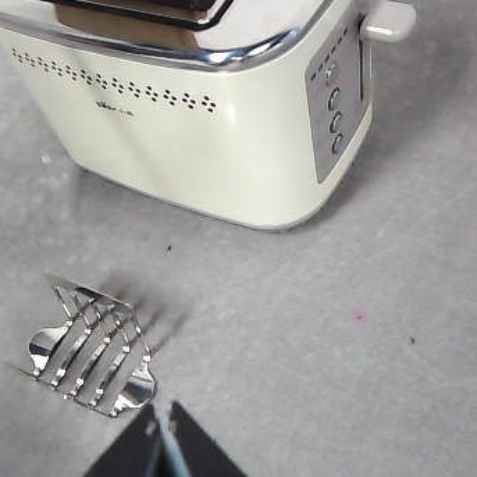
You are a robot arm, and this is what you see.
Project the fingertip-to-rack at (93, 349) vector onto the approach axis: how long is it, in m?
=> 0.326
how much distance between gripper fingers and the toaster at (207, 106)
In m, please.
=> 0.281
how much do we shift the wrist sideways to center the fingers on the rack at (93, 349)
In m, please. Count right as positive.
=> -0.053
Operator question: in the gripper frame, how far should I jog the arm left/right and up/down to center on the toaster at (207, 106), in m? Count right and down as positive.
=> (0.026, -0.044)
